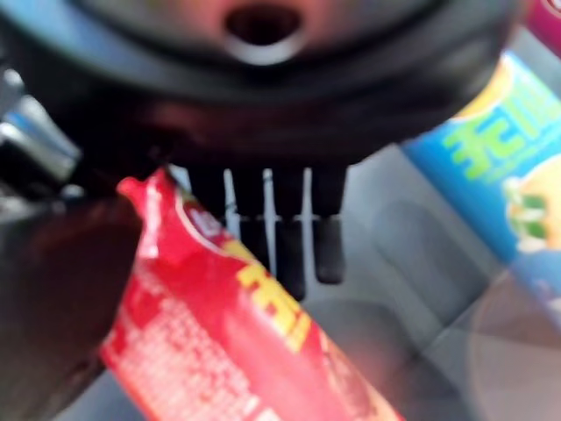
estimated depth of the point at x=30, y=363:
2.4 in.
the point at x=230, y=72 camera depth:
1.8 in.
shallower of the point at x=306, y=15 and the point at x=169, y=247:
The point at x=306, y=15.
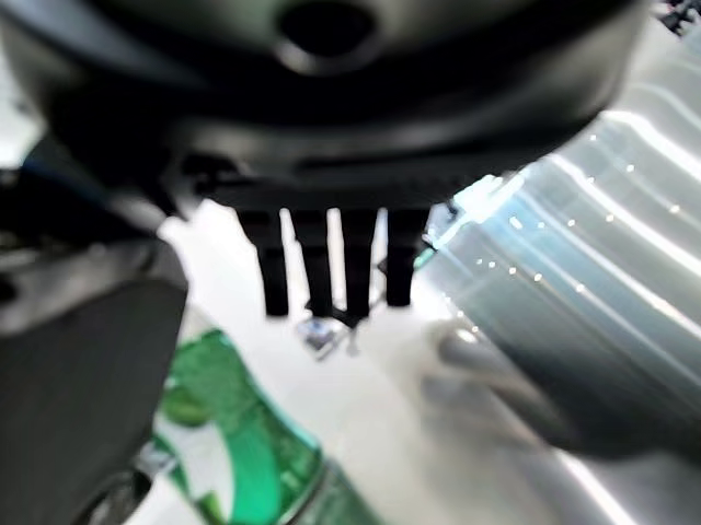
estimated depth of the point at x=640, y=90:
11.3 in.
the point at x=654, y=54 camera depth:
11.1 in.
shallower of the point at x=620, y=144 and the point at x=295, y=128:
The point at x=295, y=128.
